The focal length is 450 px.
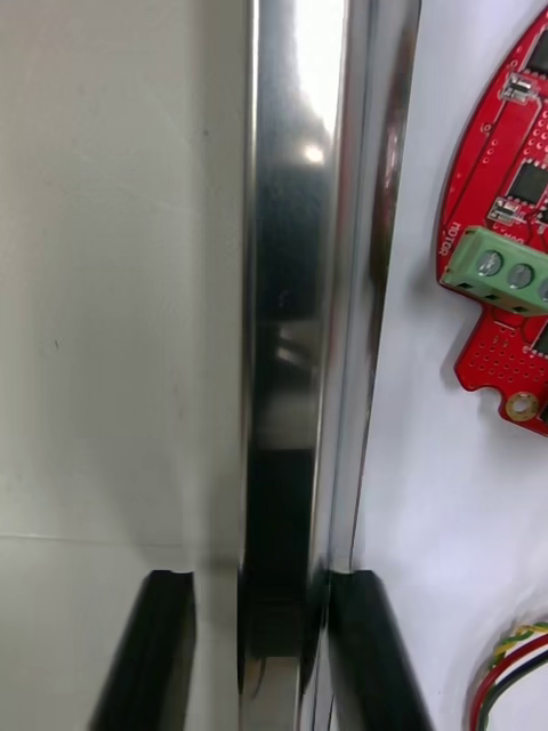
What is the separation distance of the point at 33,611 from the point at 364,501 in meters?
0.090

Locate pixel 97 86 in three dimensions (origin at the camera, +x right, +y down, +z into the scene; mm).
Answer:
(-28, -47, 75)

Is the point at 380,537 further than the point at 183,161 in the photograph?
Yes

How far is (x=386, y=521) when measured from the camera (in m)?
0.100

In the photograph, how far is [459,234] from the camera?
0.258 ft

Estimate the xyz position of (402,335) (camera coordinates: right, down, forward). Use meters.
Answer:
(0.027, -0.006, 0.087)

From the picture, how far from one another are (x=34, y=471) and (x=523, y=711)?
140 mm

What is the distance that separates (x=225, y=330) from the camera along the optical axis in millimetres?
89

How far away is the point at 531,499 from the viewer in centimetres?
9.8

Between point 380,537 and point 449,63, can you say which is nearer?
point 449,63

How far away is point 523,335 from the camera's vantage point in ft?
0.268

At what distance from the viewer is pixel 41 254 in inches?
3.34

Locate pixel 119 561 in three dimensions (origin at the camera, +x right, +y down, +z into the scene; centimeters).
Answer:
(-3.5, 4.8, 10.9)

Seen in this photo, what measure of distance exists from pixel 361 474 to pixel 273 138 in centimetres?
6.7

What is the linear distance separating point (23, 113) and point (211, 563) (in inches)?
3.97

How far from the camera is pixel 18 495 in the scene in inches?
4.06

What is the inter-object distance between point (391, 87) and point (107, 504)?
100mm

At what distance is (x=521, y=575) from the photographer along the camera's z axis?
4.12 inches

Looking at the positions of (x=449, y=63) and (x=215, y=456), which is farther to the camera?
(x=215, y=456)

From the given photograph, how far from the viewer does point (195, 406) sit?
9.4 centimetres

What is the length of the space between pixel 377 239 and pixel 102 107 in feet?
0.172
